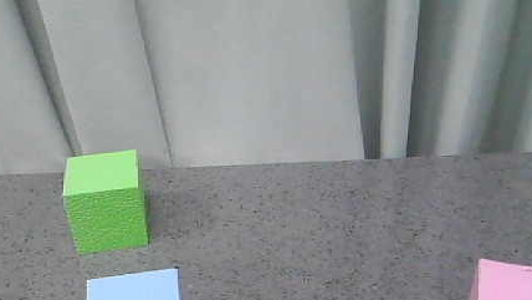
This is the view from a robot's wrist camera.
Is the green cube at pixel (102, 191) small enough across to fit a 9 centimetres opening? Yes
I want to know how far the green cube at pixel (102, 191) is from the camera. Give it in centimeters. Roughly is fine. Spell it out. Forty-nine centimetres
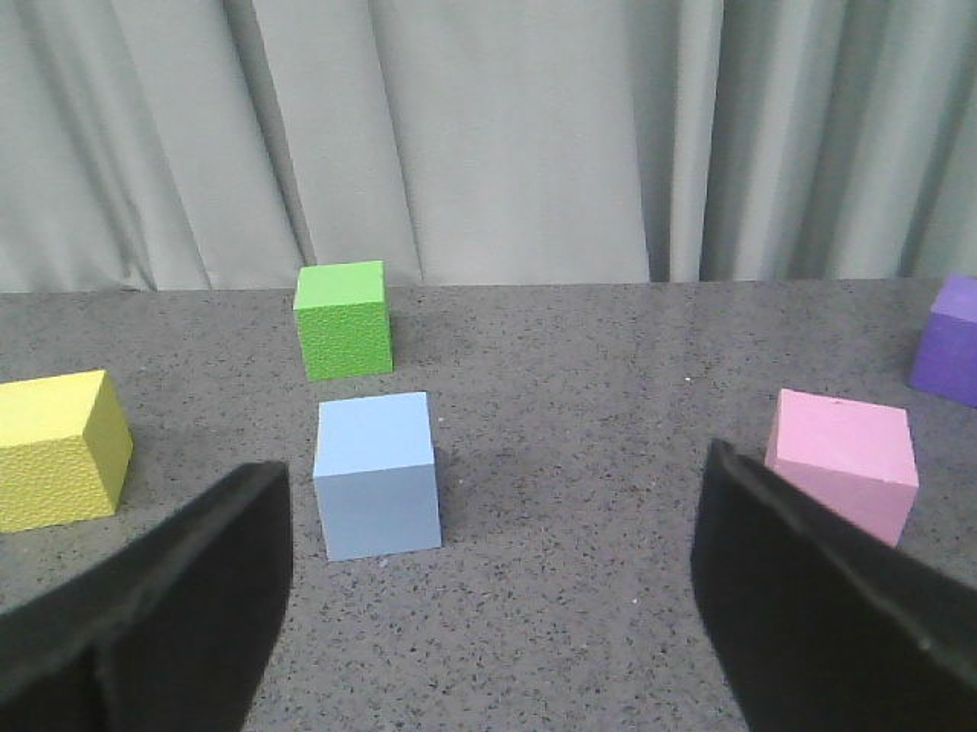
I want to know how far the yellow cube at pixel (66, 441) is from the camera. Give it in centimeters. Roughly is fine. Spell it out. Forty centimetres
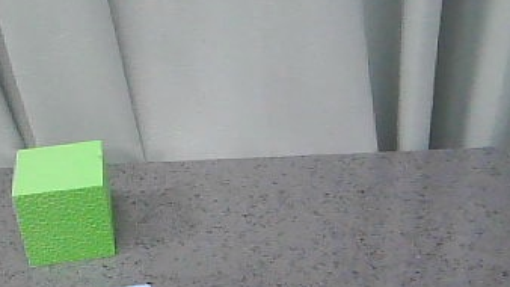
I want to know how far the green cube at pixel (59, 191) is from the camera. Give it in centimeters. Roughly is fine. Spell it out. Forty-nine centimetres
